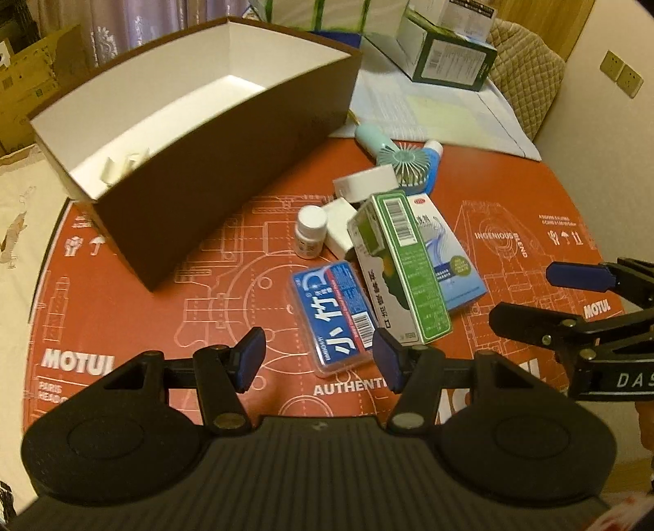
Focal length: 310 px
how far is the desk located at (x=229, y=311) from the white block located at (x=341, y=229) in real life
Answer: About 0.12 metres.
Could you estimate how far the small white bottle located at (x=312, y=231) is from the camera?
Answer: About 0.25 metres.
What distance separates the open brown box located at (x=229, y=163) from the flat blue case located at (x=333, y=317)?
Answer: About 0.15 metres.
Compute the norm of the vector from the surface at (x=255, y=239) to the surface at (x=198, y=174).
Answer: About 0.09 metres.
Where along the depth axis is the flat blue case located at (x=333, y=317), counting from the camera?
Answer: About 0.22 metres.
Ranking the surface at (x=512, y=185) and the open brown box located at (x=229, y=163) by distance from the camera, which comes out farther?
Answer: The surface at (x=512, y=185).
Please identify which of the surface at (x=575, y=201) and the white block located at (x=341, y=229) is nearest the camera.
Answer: The white block located at (x=341, y=229).
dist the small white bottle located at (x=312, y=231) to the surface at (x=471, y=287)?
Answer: About 0.15 metres.
